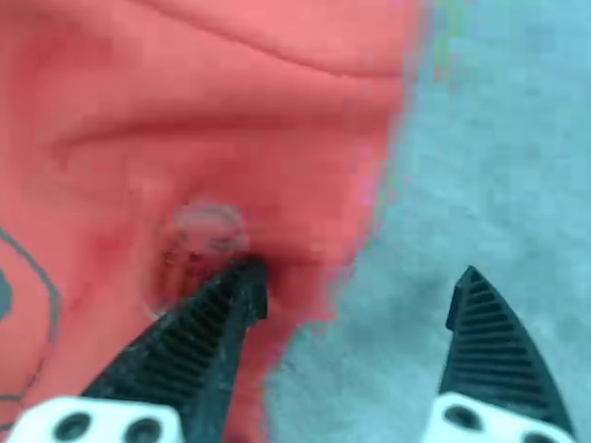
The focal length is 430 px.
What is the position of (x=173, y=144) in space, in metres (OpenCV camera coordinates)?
(-0.033, -0.021, 0.118)

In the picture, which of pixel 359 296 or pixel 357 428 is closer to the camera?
pixel 359 296

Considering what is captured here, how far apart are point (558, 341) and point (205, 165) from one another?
0.413ft

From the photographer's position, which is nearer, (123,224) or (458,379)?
(458,379)

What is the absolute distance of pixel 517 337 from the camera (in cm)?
9.6

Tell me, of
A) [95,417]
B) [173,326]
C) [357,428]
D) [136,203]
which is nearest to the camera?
[95,417]

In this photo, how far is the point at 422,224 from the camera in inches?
4.90

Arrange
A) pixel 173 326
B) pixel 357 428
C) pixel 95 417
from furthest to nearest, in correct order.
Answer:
pixel 357 428
pixel 173 326
pixel 95 417

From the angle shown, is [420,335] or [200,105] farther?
[420,335]

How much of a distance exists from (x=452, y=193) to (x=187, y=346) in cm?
7.9

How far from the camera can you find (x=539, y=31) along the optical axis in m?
0.100

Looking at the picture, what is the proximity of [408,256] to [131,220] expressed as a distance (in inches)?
3.24

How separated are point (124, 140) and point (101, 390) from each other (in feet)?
0.214

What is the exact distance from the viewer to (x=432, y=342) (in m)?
0.145

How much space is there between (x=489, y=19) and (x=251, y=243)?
84 millimetres

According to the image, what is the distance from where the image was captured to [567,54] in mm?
102

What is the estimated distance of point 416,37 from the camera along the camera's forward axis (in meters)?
0.102

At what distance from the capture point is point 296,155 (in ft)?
0.388

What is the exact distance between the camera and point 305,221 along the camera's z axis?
0.409 ft

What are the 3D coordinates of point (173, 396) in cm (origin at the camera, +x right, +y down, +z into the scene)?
(-2.3, 3.2, 8.1)

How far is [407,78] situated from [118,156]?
0.259 feet

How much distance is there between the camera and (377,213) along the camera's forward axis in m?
0.123

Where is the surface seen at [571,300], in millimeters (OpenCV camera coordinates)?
(85, 24, 136)
